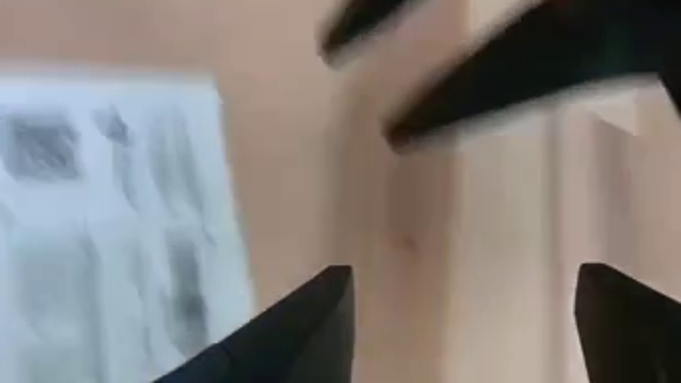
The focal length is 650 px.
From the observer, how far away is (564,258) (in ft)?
0.69

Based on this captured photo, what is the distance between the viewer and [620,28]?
5.11 inches

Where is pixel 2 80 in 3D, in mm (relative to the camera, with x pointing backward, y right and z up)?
(-160, -78, 26)

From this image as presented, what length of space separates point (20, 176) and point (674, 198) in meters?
0.23

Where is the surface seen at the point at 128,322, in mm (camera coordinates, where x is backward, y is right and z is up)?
(-148, -46, -29)

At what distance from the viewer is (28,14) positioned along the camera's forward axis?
0.554ft

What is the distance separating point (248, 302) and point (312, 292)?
71 millimetres

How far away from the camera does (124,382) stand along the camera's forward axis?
143mm

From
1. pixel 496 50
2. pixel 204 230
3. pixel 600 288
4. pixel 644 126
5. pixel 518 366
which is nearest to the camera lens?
pixel 600 288

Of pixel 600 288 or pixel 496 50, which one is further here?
pixel 496 50

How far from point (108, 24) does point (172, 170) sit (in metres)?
0.04

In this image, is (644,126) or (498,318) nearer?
(498,318)

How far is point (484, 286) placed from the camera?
0.630 ft

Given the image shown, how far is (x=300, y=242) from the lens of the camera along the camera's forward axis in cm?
17.4

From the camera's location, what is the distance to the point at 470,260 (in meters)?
0.19

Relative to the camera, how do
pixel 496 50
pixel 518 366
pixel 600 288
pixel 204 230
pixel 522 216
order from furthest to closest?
pixel 522 216 → pixel 518 366 → pixel 204 230 → pixel 496 50 → pixel 600 288

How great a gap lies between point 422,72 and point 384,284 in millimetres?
78

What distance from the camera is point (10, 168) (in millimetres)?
152

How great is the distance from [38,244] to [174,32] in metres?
0.07

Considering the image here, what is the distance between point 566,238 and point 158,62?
0.14 metres

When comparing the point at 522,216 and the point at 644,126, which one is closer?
the point at 522,216

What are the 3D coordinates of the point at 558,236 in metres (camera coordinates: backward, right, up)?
(-0.213, 0.074, -0.015)

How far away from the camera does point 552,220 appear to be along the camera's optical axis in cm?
21.5
